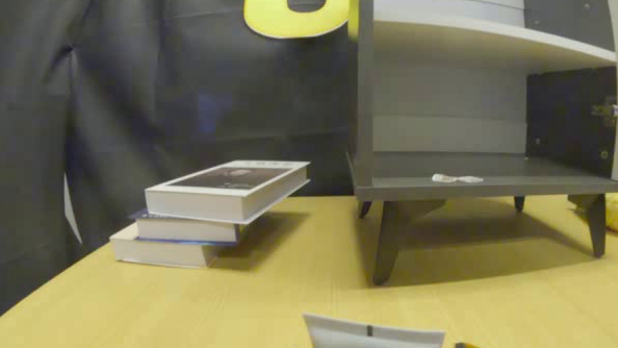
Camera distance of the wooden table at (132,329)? Close to 31.8 cm.
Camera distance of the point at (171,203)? Close to 47.1 cm.
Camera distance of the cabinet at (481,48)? Close to 40.2 cm.
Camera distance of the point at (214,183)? Close to 51.2 cm.
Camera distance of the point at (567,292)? Close to 30.1 cm.
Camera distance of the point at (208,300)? Close to 39.2 cm.
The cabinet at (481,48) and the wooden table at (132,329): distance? roughly 62.4 cm
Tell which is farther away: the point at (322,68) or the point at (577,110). I think the point at (322,68).
